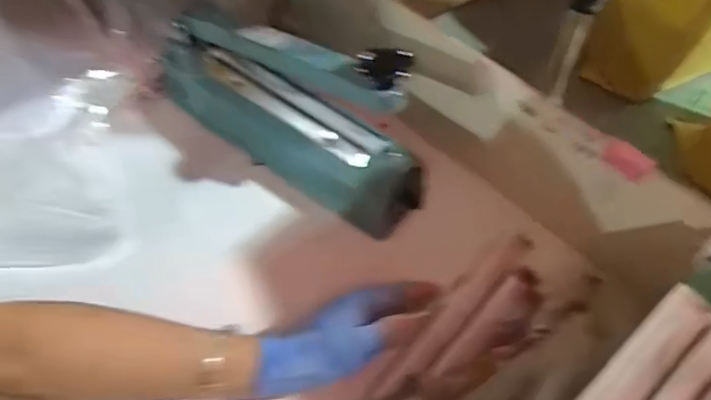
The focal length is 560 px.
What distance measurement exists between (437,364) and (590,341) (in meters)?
0.132

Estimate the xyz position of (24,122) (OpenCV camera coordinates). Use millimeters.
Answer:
(-334, -77, 603)

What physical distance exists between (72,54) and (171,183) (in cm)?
18.0

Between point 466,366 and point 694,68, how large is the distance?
1213 mm

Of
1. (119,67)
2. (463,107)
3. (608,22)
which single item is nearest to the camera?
(463,107)

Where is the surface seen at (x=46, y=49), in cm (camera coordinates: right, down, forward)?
(-33.3, -16.2, 64.6)

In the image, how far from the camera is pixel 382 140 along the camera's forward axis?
21.03 inches

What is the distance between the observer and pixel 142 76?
0.650 m

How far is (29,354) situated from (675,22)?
138.1cm

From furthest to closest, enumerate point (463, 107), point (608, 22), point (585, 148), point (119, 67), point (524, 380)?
point (608, 22), point (119, 67), point (463, 107), point (585, 148), point (524, 380)

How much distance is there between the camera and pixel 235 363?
1.409ft

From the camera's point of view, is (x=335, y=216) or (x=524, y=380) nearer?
(x=524, y=380)

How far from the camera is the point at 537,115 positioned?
1.690 ft

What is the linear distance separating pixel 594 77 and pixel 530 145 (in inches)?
40.52

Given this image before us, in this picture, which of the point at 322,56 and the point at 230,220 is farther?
the point at 230,220

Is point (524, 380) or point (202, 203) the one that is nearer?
point (524, 380)

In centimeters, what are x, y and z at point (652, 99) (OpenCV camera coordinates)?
(77.3, -26.1, 140.3)

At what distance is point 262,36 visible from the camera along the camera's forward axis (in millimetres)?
553

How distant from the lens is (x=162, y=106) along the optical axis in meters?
0.670

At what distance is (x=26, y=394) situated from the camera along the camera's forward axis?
15.75 inches

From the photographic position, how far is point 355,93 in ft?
1.555

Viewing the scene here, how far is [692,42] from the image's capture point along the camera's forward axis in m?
1.265

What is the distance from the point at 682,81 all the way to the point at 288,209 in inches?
47.32
